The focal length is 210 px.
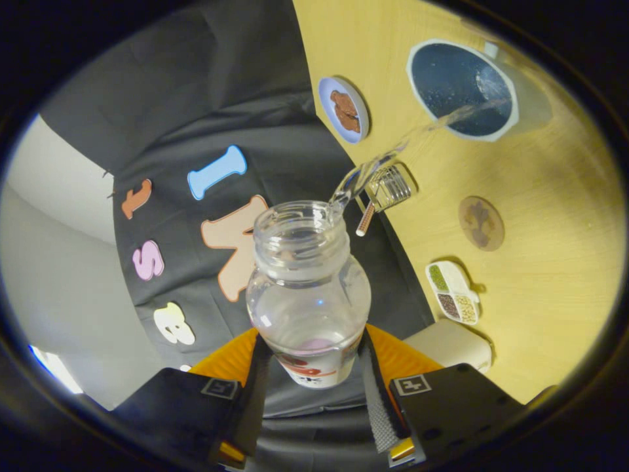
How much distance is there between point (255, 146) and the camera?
0.840 metres

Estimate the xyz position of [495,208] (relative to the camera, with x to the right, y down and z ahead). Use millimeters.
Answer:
(216, -41, 187)

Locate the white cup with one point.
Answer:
[462, 89]

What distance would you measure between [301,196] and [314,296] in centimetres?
69.9

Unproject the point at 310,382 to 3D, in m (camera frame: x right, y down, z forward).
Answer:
(-0.004, 0.124, 0.124)

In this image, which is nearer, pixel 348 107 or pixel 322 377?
pixel 322 377

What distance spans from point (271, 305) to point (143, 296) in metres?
1.131

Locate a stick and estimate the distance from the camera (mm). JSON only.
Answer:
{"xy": [366, 219], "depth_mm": 344}

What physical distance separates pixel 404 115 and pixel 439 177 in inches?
5.01

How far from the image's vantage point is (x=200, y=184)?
847 mm

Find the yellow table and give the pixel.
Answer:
[549, 196]

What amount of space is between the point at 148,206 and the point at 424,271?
4.099 ft

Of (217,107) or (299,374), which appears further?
(217,107)

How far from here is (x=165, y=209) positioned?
85.2cm

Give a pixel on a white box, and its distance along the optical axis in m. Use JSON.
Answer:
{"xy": [450, 344], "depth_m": 0.300}

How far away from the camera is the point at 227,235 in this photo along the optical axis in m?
0.774

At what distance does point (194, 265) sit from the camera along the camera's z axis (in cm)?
76.9

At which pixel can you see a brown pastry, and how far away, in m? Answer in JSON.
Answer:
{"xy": [347, 107], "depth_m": 0.401}

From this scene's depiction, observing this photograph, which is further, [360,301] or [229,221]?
[229,221]

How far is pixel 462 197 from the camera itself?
246 mm

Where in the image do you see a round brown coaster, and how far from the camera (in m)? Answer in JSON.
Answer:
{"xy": [480, 223], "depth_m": 0.226}

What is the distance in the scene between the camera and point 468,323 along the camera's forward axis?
294mm

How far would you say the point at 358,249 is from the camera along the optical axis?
0.701 metres
